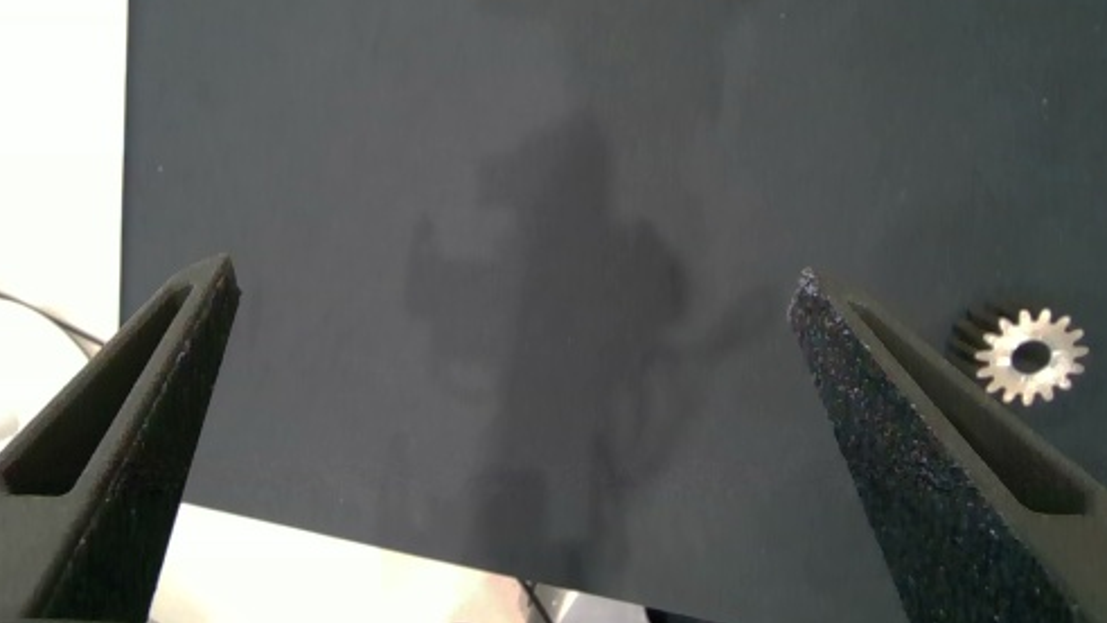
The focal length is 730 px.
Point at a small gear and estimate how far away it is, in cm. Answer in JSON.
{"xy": [1017, 351], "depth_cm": 31.5}
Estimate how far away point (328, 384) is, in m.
0.390
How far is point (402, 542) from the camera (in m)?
0.405
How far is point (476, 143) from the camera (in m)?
0.348
